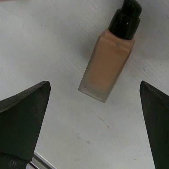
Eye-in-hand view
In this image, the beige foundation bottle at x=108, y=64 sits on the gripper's right.
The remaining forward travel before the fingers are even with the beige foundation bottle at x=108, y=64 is 0.018 meters.
